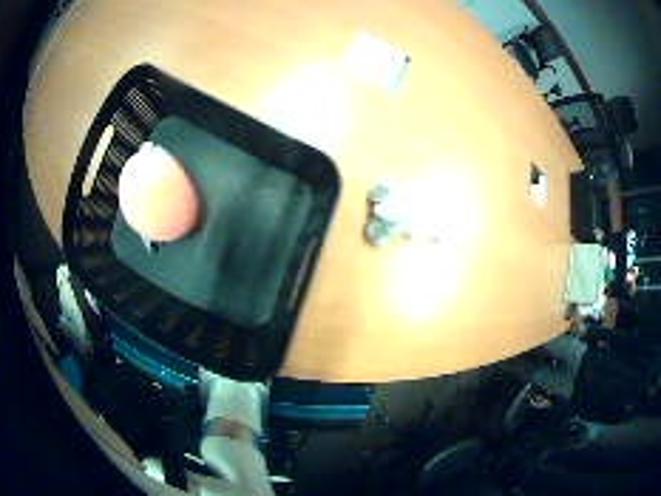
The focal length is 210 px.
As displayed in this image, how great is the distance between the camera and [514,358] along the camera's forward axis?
4.366ft

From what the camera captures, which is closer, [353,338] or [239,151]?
[239,151]

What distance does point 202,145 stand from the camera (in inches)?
12.60

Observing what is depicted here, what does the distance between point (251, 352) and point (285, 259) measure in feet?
0.514

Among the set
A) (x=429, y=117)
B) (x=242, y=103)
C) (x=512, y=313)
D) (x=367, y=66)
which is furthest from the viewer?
(x=512, y=313)

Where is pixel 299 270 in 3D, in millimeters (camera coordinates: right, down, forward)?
(-42, 31, 295)

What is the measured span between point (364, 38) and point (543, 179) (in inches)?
36.32

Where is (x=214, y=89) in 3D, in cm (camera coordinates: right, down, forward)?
(-24.2, -27.2, 31.1)

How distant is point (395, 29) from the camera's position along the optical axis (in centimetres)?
37.0

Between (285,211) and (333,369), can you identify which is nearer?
(285,211)

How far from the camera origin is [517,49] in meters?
0.969

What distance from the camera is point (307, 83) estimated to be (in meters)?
0.348

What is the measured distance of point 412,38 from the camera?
384 mm

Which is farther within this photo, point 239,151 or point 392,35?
point 392,35

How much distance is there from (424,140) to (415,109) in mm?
85

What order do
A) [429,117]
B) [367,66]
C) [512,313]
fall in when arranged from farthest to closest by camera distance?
[512,313] > [429,117] > [367,66]

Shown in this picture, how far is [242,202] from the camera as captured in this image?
347 millimetres

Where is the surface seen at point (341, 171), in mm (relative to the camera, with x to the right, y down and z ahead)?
(17, -142, 384)

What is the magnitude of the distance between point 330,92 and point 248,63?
7.23 inches

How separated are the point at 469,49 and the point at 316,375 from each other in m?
1.107

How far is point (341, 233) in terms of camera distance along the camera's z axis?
39.5 cm

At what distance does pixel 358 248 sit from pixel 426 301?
0.690ft

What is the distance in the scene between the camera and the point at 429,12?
0.385m
